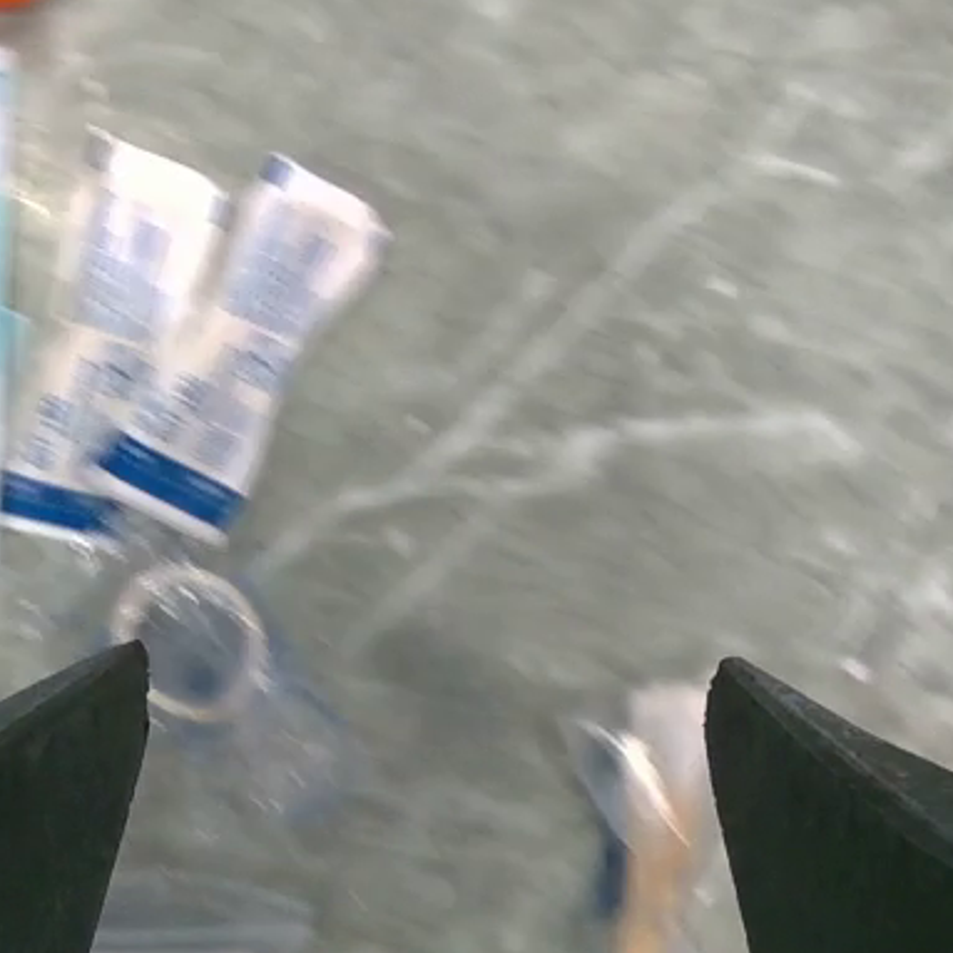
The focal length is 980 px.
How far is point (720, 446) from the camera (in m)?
0.274
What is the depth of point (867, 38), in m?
0.270
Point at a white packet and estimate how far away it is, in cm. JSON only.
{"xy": [309, 240], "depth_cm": 22.5}
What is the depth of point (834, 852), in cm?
9.7
